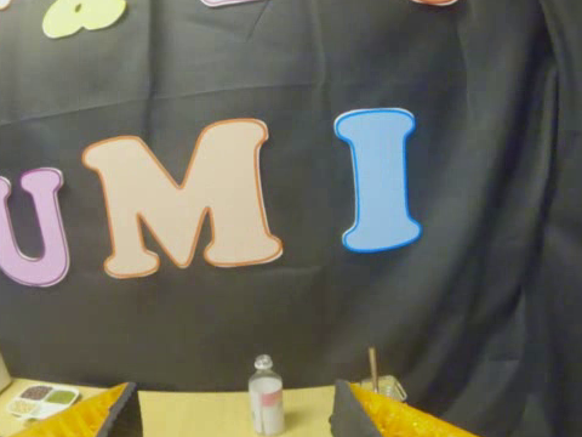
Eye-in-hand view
Estimate the camera's range to point (98,352). Tell me briefly. Estimated at 778 mm.
how far away is point (79,221) from point (5,296)
Tell me briefly. Looks like 324 mm.
Depth reading at point (79,221)? Tell me briefly. The camera is 743 mm from point (79,221).
camera to point (445,311) distance pls
Tell me briefly. Roughly 811 mm from the viewpoint.
Estimate how far from the lens point (234,351) is. Tell me briefly. That's 798 mm.
How far apart, point to point, are point (98,352) and point (445,311)? Tell me briefly. It's about 808 mm.
What's the camera's distance to point (5,296)? Tell me briefly. 747 mm or so.
